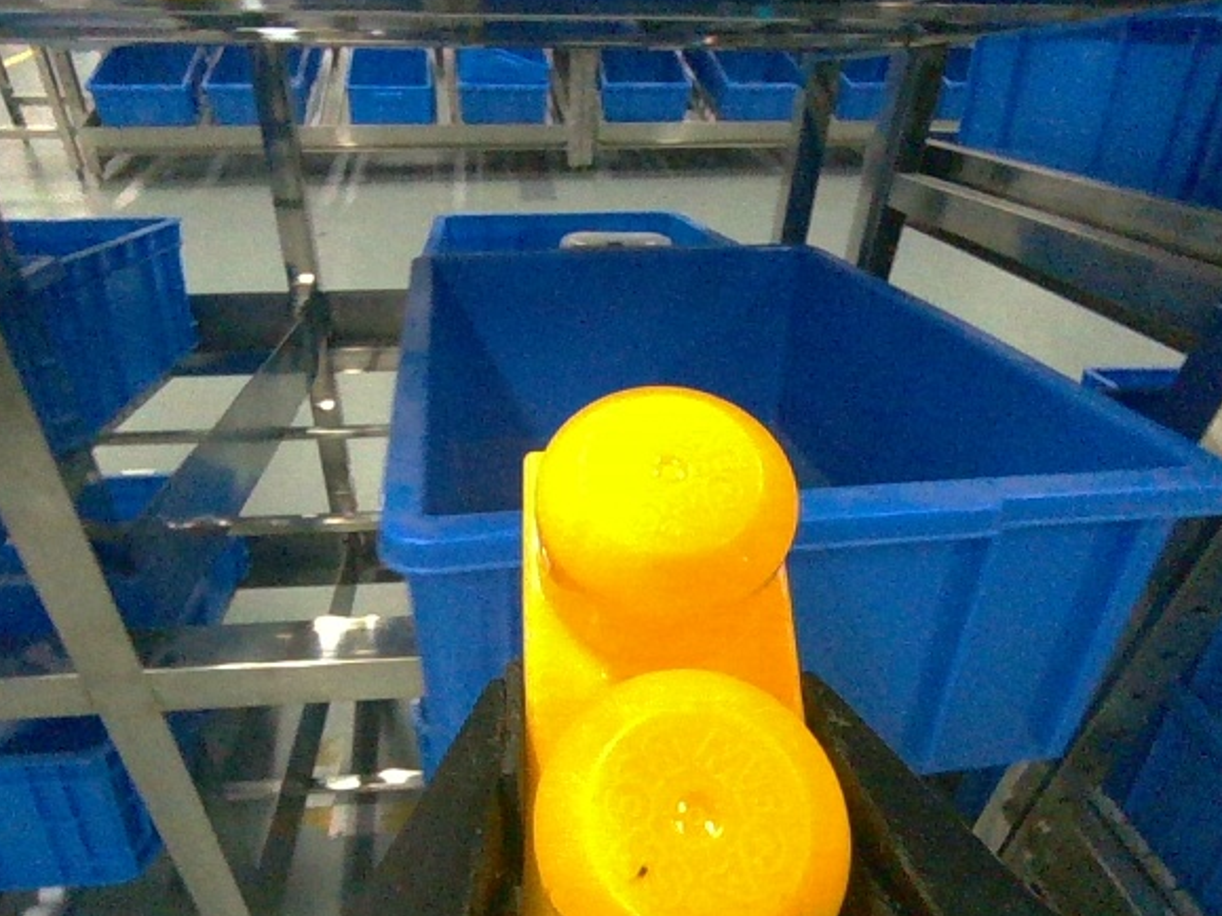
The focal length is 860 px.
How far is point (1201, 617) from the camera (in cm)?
64.7
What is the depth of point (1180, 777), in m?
0.767
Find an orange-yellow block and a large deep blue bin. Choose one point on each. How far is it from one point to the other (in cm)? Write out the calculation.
Orange-yellow block: pixel (686, 860), depth ≈ 6.4 cm
Large deep blue bin: pixel (990, 507), depth ≈ 32.9 cm
Difference in the image plane ≈ 15.6 cm
Depth difference = 32.9 − 6.4 = 26.5 cm
Straight-line distance = √(difference in the image plane² + depth difference²) = √(15.6² + 26.5²) = 30.8 cm
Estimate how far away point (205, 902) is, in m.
0.678
